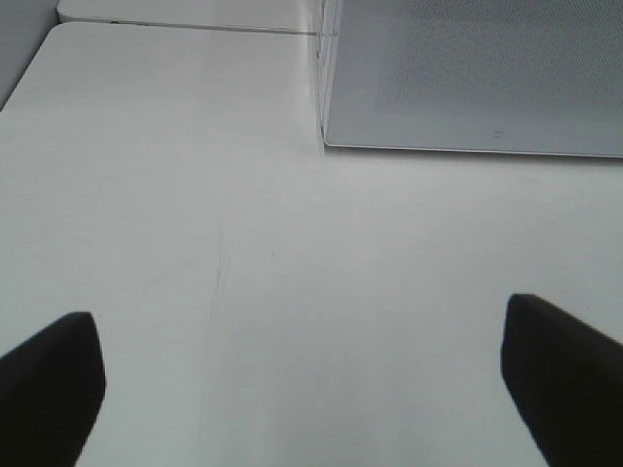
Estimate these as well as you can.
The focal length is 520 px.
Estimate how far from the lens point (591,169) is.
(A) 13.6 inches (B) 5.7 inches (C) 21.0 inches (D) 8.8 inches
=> (C)
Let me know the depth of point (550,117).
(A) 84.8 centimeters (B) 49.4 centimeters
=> (B)
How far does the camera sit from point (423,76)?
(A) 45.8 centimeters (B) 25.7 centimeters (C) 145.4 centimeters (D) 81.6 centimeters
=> (A)
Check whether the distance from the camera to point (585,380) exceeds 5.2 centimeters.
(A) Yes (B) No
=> (A)
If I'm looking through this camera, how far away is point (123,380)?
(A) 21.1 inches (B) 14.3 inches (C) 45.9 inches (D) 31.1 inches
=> (B)
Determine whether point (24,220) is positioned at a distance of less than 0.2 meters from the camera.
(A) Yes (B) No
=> (B)
